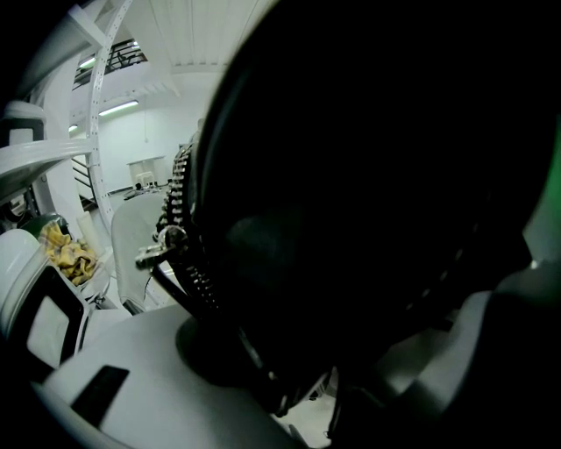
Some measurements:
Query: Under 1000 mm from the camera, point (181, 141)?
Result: No.
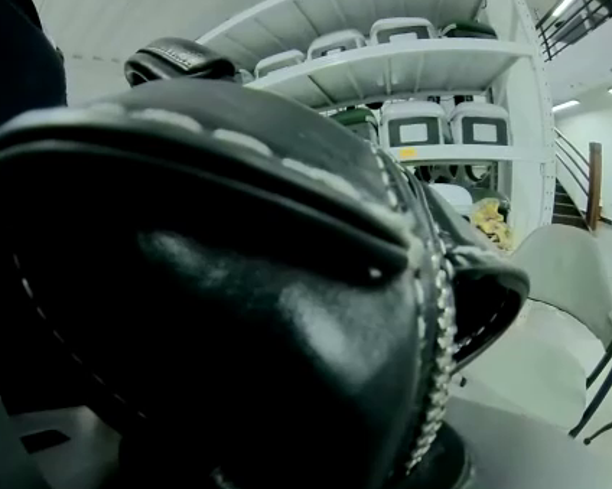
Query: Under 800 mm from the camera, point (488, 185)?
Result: No.
